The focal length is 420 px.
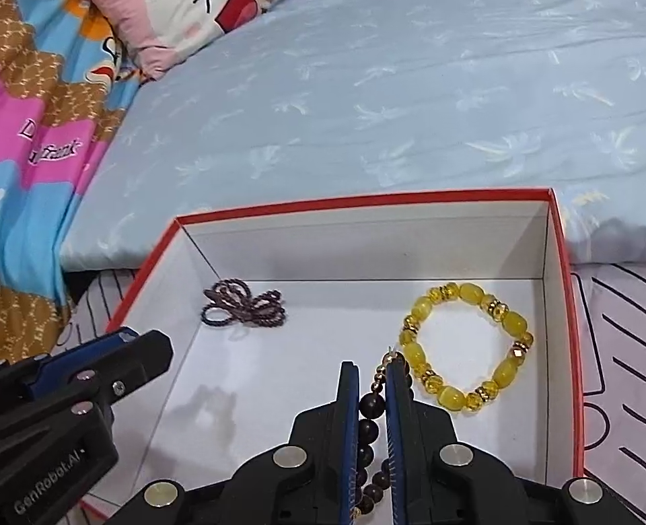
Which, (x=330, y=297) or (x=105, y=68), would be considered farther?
(x=105, y=68)

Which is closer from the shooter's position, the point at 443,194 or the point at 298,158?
the point at 443,194

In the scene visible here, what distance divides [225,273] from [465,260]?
16.5 cm

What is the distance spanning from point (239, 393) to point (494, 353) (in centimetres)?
14.5

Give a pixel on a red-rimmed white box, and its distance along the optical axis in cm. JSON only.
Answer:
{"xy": [556, 252], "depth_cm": 16.2}

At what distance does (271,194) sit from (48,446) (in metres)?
0.24

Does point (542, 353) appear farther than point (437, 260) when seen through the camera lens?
No

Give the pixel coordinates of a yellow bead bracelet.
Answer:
(469,350)

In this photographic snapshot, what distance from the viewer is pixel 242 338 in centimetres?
26.2

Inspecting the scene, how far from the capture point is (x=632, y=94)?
0.835ft

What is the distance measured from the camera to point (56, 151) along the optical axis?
1.532ft

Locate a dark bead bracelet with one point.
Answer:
(372, 444)

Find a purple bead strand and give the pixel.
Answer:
(244, 307)

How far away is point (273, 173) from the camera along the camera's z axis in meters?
0.32

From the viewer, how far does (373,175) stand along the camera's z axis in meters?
0.28

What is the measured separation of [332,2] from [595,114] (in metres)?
0.62

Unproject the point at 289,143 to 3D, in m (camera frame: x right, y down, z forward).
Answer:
(-0.029, -0.100, 0.342)

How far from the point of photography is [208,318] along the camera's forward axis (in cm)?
28.2

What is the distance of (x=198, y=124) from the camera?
44.1 centimetres

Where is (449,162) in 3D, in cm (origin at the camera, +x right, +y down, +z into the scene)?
(8.2, -6.6, 25.9)

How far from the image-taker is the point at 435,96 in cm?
32.5
